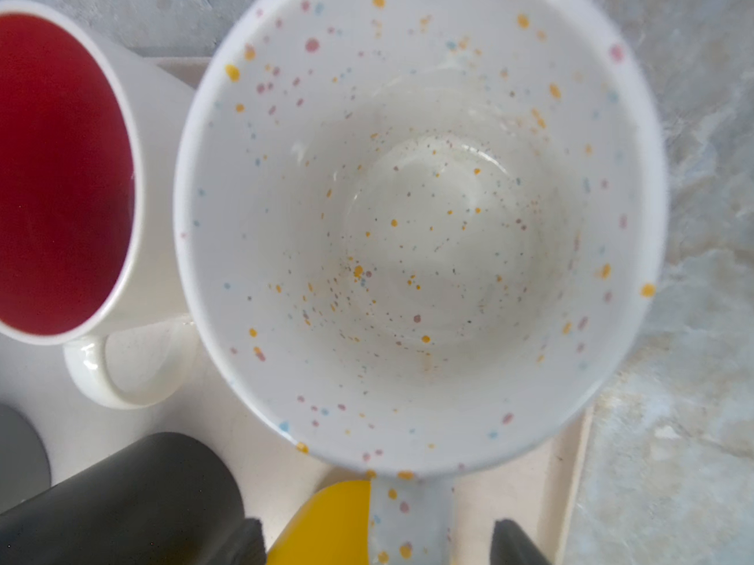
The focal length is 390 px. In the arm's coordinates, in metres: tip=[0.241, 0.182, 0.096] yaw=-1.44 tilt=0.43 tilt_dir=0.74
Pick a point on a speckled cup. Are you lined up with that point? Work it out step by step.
Speckled cup: pixel (419, 225)
Spot straight below the gripper: (372, 541)
Gap right in the image ≈ -0.001 m
Gap up in the image ≈ 0.078 m
Image right, in the arm's axes = (cos(yaw), sin(yaw)) = (cos(-1.44), sin(-1.44)) = (0.130, -0.991)
Image up, in the arm's axes = (-sin(yaw), cos(yaw)) = (0.991, 0.130)
Move = gap right × image right + gap up × image up = -0.001 × (0.130, -0.991) + 0.078 × (0.991, 0.130) = (0.077, 0.011) m
Goal = tip + move = (0.241, 0.182) + (0.077, 0.011) = (0.318, 0.193) m
Distance to move = √(0.077² + 0.011²) = 0.078 m
Lined up (within 0.02 m)? 0.078 ≥ 0.02, so no
